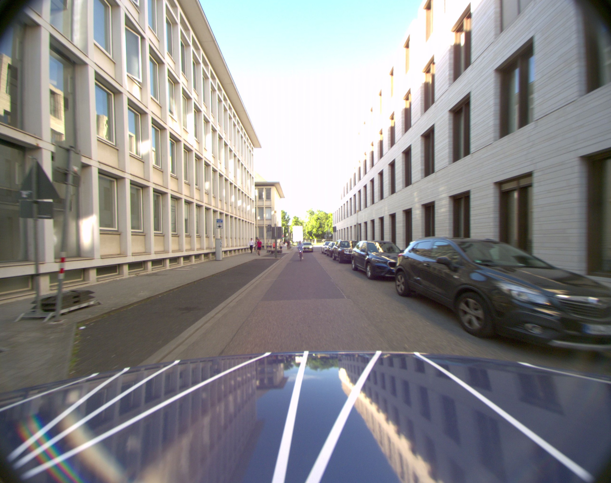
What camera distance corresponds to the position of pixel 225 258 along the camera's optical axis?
62.5 feet

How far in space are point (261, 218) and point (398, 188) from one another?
26226 mm

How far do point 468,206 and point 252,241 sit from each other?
21.2 m

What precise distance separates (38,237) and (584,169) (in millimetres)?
14057

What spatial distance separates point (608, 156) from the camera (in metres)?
5.00

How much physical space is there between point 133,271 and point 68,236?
2531 millimetres

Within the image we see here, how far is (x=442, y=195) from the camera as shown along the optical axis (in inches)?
421

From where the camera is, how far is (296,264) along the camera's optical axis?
15.6 m

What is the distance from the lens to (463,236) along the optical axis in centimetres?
1019

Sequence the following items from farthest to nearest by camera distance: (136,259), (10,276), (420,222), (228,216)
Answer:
(228,216) > (420,222) > (136,259) > (10,276)

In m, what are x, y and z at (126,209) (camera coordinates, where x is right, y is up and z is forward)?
(-6.93, 1.31, 8.26)

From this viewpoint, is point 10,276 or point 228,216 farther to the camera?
point 228,216

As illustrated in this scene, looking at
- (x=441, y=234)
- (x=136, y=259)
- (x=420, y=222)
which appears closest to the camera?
(x=136, y=259)

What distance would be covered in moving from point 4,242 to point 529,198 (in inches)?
667

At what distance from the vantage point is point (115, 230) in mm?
8090

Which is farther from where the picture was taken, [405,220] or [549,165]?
[405,220]

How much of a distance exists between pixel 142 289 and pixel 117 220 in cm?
309

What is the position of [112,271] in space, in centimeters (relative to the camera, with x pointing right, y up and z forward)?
(-729, -102, 805)

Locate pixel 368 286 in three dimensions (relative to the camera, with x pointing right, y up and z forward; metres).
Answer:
(2.27, -1.57, 7.88)

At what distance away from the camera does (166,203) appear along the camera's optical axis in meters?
10.8

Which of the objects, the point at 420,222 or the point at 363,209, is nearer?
the point at 420,222

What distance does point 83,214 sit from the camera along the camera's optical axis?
685 centimetres

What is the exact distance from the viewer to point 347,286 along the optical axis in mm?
7931
